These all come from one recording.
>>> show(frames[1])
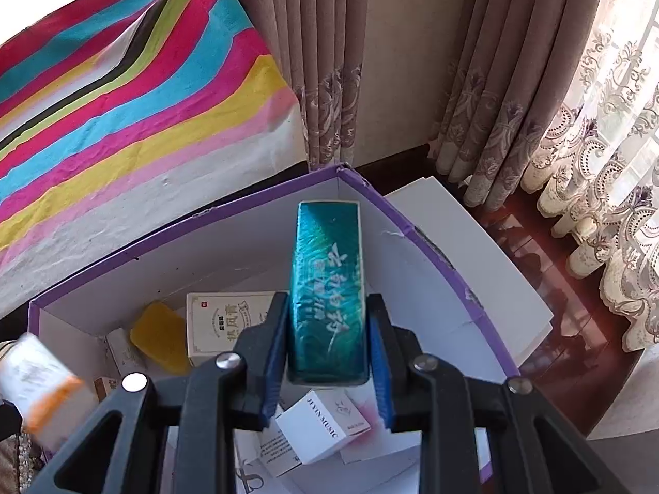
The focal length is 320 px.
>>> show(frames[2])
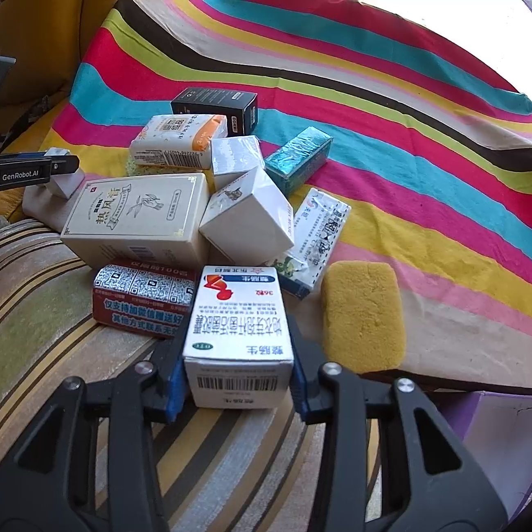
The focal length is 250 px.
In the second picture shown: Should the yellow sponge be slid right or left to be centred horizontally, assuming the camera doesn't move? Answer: left
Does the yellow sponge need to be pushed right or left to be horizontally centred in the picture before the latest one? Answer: right
